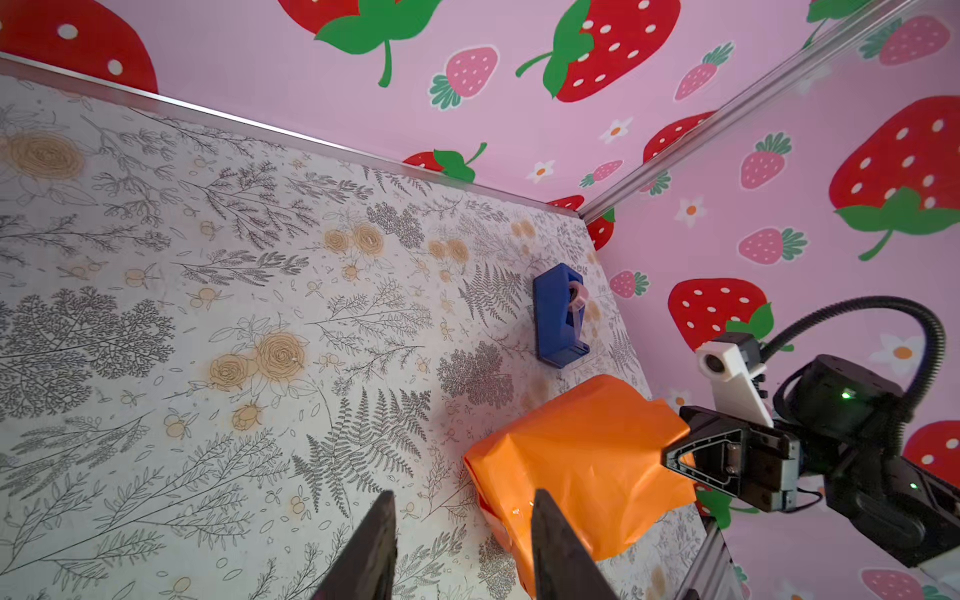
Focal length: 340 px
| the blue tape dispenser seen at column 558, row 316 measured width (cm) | 7.8 |
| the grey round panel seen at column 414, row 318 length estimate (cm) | not in view |
